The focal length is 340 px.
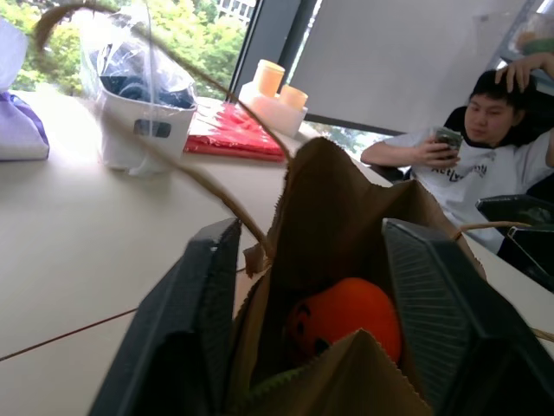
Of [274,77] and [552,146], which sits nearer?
[274,77]

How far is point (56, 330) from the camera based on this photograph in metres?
0.210

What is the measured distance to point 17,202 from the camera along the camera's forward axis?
293mm

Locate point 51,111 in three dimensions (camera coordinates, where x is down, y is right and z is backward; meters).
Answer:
(-0.126, -0.289, -0.435)

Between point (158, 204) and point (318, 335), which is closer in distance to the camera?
point (318, 335)

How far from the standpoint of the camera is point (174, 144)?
0.394 metres

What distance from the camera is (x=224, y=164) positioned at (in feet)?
1.644

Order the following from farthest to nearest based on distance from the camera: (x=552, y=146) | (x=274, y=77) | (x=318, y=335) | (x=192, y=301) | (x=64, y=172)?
1. (x=552, y=146)
2. (x=274, y=77)
3. (x=64, y=172)
4. (x=318, y=335)
5. (x=192, y=301)

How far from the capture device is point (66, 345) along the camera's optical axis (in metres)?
0.204

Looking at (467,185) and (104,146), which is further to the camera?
(467,185)

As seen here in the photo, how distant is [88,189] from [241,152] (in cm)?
24.4

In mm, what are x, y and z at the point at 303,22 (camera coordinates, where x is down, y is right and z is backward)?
(-532, 78, -972)

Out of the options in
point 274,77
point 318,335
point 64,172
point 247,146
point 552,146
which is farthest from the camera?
point 552,146

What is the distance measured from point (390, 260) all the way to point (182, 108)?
345mm

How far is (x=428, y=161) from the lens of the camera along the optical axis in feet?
3.479

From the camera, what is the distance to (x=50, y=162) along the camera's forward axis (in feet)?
1.167

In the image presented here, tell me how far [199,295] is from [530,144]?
129.9cm

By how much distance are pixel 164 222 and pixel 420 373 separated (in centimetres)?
30.2

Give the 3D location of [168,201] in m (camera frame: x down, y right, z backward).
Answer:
(-0.008, -0.117, -0.372)

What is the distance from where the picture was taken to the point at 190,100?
1.301 feet

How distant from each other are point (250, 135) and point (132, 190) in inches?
10.12

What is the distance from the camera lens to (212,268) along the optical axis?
7.0 centimetres
